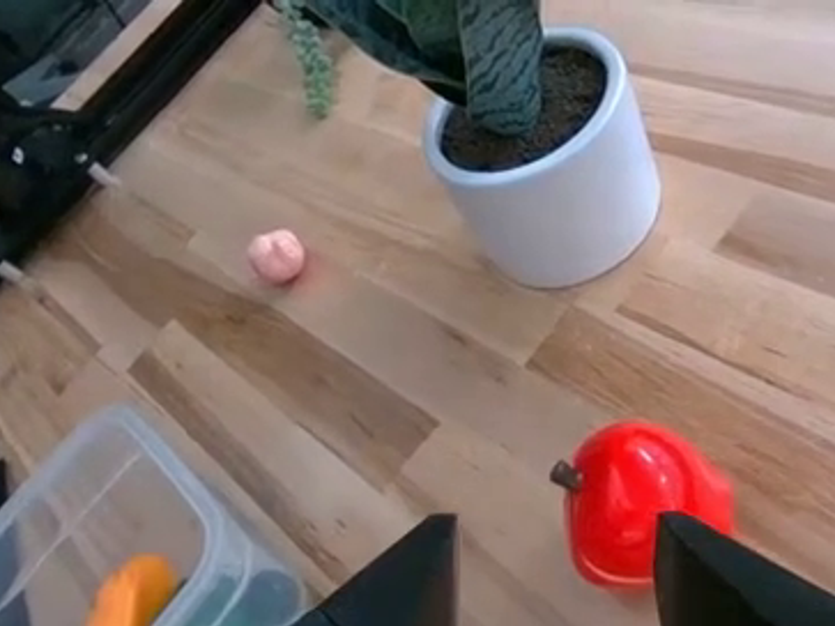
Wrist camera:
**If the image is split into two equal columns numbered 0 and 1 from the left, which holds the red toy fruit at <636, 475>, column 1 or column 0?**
column 1

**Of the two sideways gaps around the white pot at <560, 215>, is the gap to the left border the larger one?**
yes

